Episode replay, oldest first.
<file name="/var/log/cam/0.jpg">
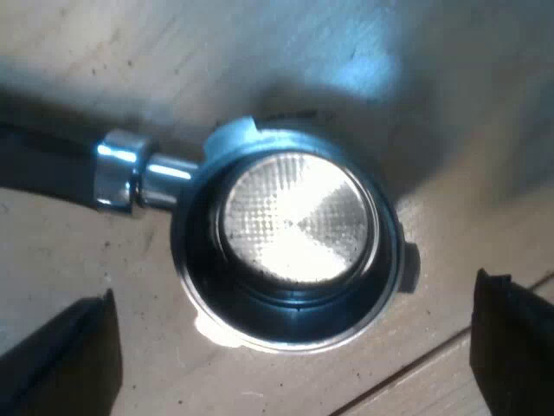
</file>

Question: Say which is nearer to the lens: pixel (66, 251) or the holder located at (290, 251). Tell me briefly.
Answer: It looks like the holder located at (290, 251) is nearer.

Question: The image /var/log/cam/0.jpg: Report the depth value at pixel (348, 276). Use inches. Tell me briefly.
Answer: Maybe 5.9 inches.

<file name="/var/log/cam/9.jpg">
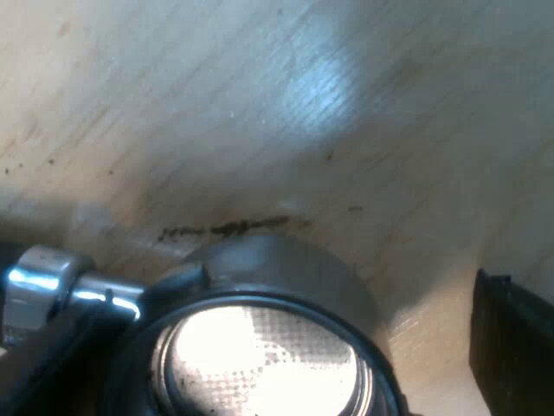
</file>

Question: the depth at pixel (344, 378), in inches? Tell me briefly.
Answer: Approximately 4.6 inches.

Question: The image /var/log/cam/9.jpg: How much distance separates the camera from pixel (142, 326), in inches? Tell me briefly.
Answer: Approximately 3.8 inches.

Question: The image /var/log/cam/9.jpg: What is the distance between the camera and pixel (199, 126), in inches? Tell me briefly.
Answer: Its depth is about 4.8 inches.

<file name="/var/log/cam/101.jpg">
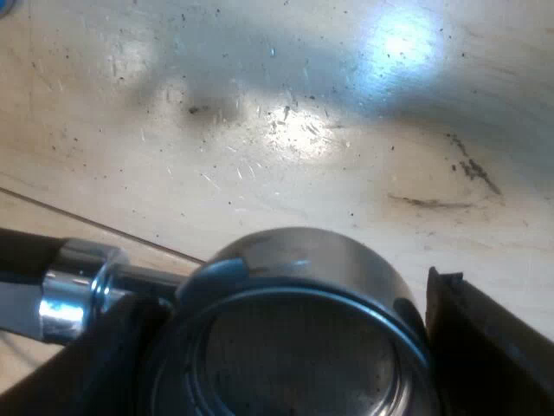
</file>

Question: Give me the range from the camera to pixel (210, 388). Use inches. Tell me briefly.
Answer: Estimated at 4.7 inches.

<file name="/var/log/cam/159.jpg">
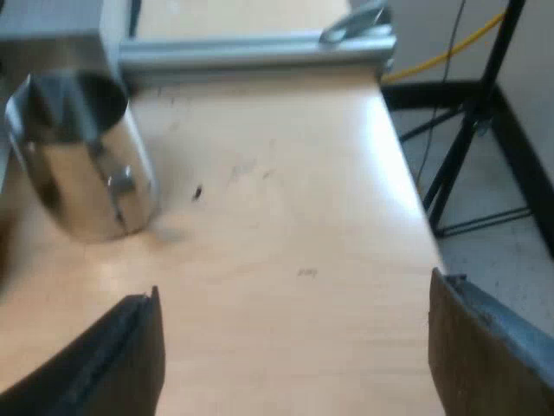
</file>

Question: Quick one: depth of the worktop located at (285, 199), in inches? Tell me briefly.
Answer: About 15.5 inches.

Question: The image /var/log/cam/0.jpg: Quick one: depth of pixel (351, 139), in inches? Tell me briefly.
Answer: About 6.2 inches from the camera.

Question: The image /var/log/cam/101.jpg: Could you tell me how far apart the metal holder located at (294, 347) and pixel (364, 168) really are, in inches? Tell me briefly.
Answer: 5.4 inches or so.

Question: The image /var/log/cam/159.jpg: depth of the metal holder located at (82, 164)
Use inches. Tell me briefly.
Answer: The metal holder located at (82, 164) sits about 12.1 inches away.

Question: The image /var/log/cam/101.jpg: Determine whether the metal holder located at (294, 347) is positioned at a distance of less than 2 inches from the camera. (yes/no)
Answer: No.

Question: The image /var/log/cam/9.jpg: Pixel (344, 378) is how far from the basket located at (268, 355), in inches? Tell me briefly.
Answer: Just about 0.7 inches.

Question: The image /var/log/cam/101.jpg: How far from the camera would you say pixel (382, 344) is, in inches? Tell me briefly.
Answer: 4.6 inches.

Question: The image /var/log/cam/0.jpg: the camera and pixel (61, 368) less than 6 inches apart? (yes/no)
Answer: Yes.

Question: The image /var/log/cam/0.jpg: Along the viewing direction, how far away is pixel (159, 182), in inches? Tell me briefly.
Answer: Roughly 6.1 inches.

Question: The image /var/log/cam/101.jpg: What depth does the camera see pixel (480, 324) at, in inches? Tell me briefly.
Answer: 3.5 inches from the camera.

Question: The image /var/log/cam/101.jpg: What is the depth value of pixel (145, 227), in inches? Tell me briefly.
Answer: Estimated at 11.6 inches.

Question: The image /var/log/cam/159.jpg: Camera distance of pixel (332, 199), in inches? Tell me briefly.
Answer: Maybe 15.5 inches.

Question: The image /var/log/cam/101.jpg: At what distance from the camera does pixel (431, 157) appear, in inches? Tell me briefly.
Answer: Estimated at 9.1 inches.

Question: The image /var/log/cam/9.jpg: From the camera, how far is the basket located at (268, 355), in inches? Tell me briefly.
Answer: Around 4.7 inches.

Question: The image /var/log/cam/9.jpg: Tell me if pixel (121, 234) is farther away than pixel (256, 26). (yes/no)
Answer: Yes.

